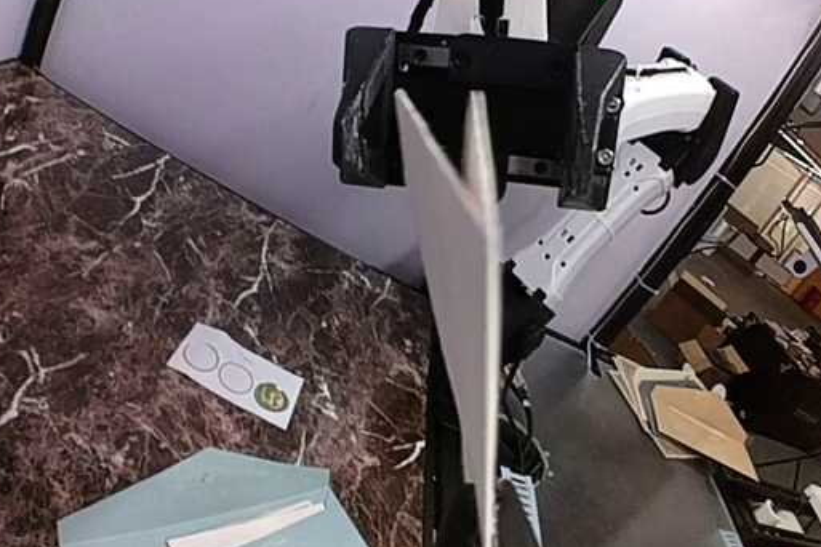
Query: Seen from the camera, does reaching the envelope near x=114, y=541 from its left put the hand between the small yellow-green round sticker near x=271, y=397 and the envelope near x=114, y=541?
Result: no
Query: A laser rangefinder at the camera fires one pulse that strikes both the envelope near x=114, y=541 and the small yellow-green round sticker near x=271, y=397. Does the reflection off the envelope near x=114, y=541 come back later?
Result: no
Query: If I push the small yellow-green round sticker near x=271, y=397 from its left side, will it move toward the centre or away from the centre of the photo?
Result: toward the centre
